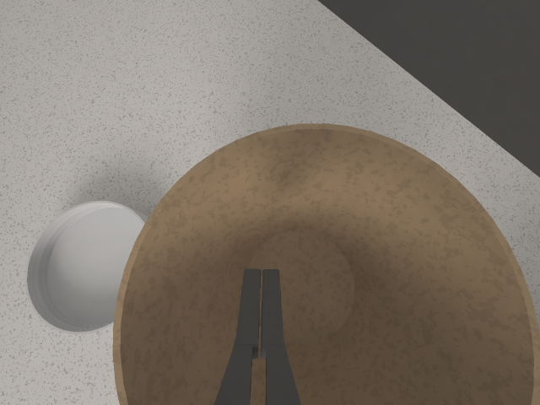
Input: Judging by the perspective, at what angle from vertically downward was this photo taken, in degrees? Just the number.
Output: 13
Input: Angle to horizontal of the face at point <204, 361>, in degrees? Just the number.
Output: 63
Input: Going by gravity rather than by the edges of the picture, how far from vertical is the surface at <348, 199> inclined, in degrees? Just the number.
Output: 27
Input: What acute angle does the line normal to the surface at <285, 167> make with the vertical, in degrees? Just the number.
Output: 65
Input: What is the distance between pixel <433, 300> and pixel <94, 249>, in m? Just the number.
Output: 0.243
